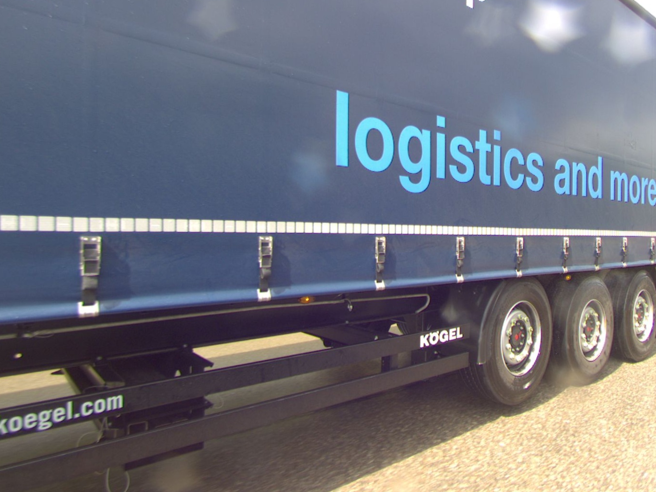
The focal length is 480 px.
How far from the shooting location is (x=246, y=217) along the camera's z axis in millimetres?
2165

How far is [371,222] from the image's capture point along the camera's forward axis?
8.51ft

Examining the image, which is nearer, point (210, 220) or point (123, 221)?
point (123, 221)

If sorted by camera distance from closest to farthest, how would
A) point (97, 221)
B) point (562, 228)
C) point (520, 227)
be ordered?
point (97, 221)
point (520, 227)
point (562, 228)

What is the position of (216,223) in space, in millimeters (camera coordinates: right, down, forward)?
(-472, -95, 2073)

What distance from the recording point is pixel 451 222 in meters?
2.98

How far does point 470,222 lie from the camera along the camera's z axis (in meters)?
3.12

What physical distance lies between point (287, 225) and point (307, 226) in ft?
0.40

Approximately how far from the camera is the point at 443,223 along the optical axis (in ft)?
9.51

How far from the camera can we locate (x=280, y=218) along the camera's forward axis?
7.46ft

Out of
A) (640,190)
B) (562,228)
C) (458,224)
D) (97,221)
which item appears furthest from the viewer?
(640,190)

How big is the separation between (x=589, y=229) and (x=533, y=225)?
3.29 ft

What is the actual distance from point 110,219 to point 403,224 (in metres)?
1.51

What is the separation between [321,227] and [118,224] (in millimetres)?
938

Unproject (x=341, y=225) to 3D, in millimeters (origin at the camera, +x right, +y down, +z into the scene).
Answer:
(74, -103, 2461)

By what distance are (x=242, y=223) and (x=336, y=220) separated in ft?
1.73

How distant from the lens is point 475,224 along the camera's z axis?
3.15 metres

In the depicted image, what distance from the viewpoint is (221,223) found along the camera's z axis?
2.09 metres

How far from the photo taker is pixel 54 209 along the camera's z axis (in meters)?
1.78

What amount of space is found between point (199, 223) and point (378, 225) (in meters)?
1.01

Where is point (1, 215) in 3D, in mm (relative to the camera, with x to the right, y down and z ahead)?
(-1056, -99, 1639)

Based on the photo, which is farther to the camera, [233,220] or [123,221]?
[233,220]

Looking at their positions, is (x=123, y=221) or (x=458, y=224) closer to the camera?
(x=123, y=221)
